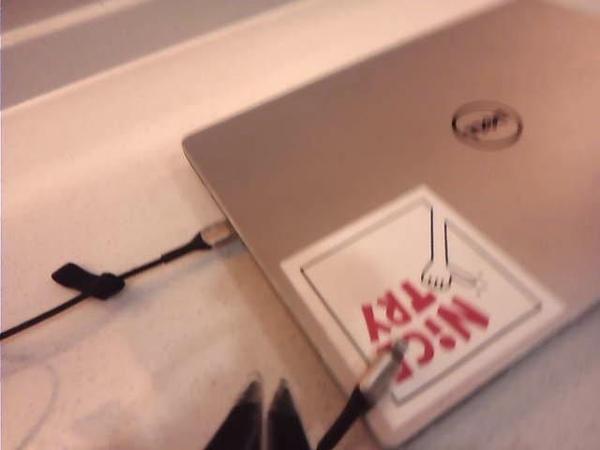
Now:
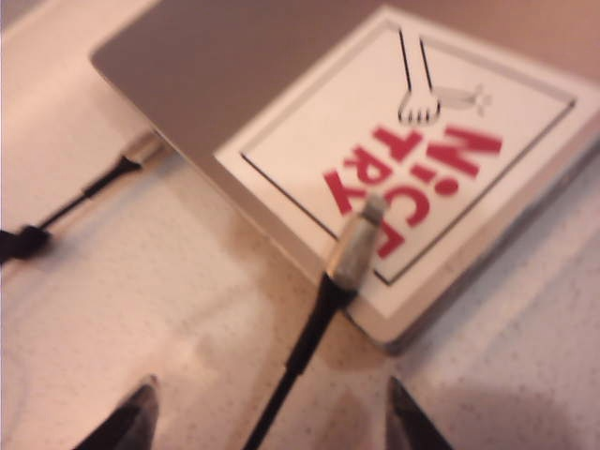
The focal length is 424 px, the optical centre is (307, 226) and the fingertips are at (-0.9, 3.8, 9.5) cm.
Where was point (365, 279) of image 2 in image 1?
[382, 397]
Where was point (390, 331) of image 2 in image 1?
[394, 440]
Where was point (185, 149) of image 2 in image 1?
[257, 251]
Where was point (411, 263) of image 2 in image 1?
[415, 393]
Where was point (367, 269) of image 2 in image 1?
[386, 391]
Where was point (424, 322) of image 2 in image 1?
[415, 438]
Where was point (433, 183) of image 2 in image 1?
[439, 336]
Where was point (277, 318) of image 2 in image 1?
[301, 403]
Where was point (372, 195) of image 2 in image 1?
[395, 333]
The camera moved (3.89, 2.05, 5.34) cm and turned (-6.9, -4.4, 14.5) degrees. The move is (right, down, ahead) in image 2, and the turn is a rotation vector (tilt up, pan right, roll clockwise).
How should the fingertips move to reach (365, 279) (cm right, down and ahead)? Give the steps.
Same point in image 1: (382, 397)
Lens distortion: small
Corrected for the turn = (382, 397) rotated by (6.9, 4.4, -14.5) degrees = (446, 316)
Parallax in x = 446 - 365 = 81 px
Pixels from centre = 446 - 307 = 139 px
Depth = (focal length * move right - pixels from centre * move ahead) / parallax = (424 * 3.89 - 139 * 5.34) / 81 = (1649.36 - 742.26) / 81 = 907.1 / 81 = 11.2 cm
Right of the camera = (x - centre x) * depth / focal length = (365 - 307) * 11.2 / 424 = 1.5 cm
Down from the camera = (y - centre y) * depth / focal length = (279 - 226) * 11.2 / 424 = 1.4 cm
Offset = (right, down, depth) - fingertips = (1.5, 1.4, 11.2) - (-0.9, 3.8, 9.5) = (2.4, -2.4, 1.7) cm
Between the fingers? no
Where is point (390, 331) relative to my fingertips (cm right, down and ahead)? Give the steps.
Same point in image 1: (394, 440)
Lens distortion: small
Corrected for the turn = (394, 440) rotated by (6.9, 4.4, -14.5) degrees = (467, 353)
Parallax in x = 467 - 390 = 77 px
Pixels from centre = 467 - 307 = 160 px
Depth = (focal length * move right - pixels from centre * move ahead) / parallax = (424 * 3.89 - 160 * 5.34) / 77 = (1649.36 - 854.4) / 77 = 794.96 / 77 = 10.3 cm
Right of the camera = (x - centre x) * depth / focal length = (390 - 307) * 10.3 / 424 = 2.0 cm
Down from the camera = (y - centre y) * depth / focal length = (331 - 226) * 10.3 / 424 = 2.6 cm
Offset = (right, down, depth) - fingertips = (2.0, 2.6, 10.3) - (-0.9, 3.8, 9.5) = (2.9, -1.2, 0.8) cm
Between the fingers? maybe
